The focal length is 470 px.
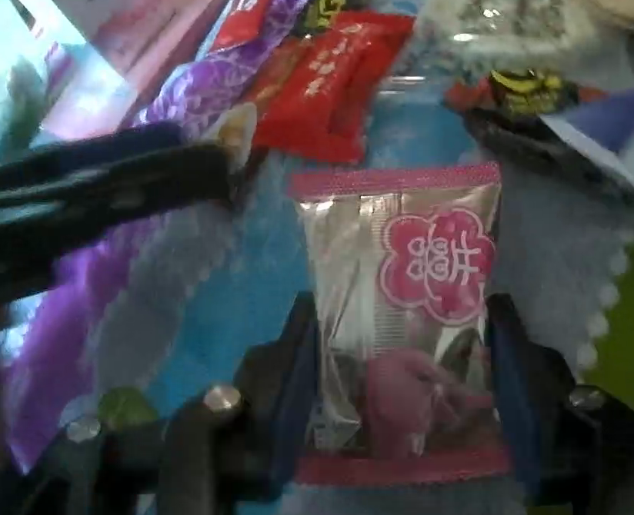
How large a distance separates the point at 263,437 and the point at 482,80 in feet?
0.408

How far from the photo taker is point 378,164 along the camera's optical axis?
0.519ft

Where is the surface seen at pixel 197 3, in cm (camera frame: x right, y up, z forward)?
(-8.2, 15.6, 26.3)

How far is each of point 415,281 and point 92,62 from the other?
0.854ft

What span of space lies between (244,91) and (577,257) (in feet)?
0.532

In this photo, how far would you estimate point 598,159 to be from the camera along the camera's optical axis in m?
0.078

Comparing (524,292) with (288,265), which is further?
(288,265)

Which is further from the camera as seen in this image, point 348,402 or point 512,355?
point 348,402

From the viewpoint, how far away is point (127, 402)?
174 mm

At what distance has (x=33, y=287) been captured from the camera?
3.98 inches

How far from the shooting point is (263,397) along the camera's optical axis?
87mm

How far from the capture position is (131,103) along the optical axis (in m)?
0.242

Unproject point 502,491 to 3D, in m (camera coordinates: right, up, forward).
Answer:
(0.042, -0.058, 0.098)

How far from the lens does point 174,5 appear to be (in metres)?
0.274

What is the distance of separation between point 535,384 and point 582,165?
2.55 inches

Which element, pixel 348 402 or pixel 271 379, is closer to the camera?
pixel 271 379

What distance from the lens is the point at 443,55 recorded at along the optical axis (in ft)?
0.519

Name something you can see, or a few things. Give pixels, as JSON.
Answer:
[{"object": "pink-labelled clear snack packet", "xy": [405, 307]}]
